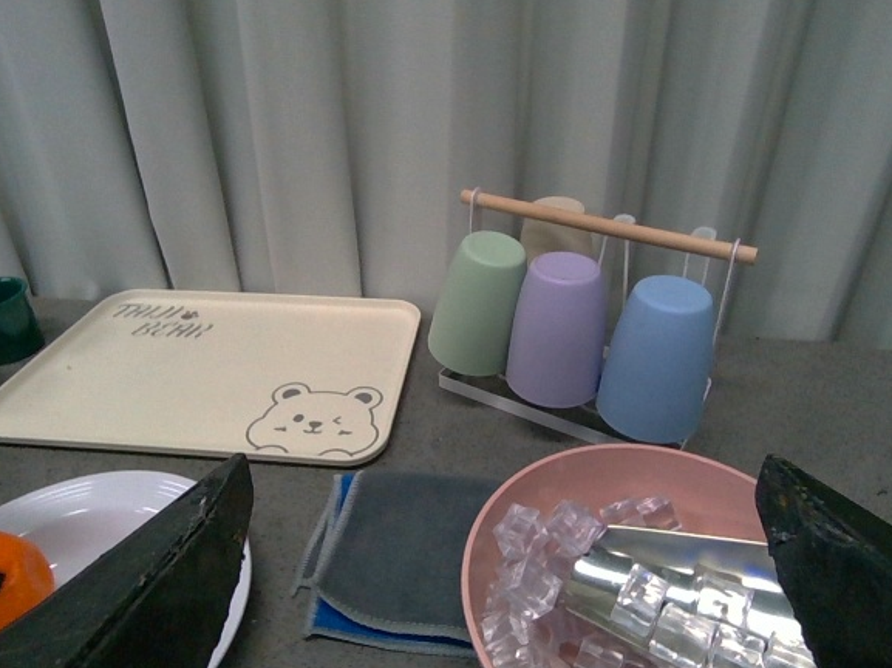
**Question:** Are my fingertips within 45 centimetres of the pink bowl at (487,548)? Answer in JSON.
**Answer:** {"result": true}

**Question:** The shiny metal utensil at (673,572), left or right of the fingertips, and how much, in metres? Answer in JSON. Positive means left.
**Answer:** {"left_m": -0.11}

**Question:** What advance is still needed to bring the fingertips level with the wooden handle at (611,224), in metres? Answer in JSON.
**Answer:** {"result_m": 0.41}

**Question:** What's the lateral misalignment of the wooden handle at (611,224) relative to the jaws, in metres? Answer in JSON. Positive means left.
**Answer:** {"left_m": -0.13}

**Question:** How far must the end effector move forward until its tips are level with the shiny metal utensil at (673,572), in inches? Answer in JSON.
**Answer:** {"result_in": 5}

